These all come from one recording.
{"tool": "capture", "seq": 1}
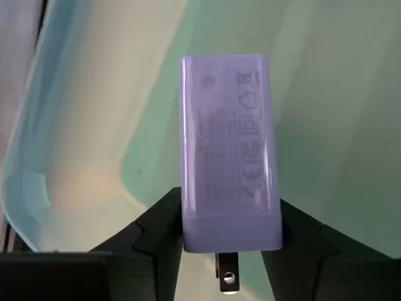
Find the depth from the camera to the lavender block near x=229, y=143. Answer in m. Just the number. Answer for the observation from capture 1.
0.082
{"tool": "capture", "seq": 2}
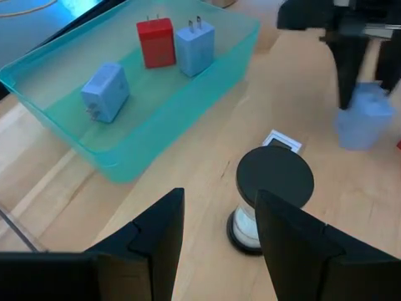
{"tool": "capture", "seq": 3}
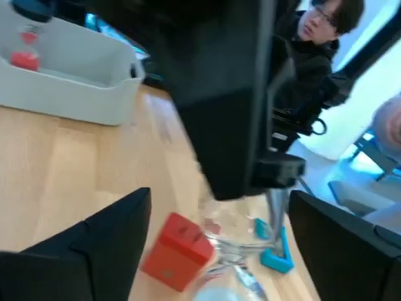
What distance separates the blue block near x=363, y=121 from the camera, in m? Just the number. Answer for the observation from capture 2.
0.268
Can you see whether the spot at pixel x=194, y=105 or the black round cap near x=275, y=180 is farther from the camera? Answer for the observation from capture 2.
spot at pixel x=194, y=105
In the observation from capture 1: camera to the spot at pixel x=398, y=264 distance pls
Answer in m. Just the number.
0.039
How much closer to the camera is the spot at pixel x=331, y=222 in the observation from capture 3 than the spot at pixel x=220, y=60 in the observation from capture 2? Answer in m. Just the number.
0.202
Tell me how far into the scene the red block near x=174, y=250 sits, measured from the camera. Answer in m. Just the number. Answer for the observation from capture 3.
0.213
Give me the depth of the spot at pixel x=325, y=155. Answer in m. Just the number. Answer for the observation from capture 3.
3.345
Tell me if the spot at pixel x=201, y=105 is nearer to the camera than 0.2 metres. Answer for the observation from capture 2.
Nope.
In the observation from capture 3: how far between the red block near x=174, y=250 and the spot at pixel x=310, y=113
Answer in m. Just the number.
0.637
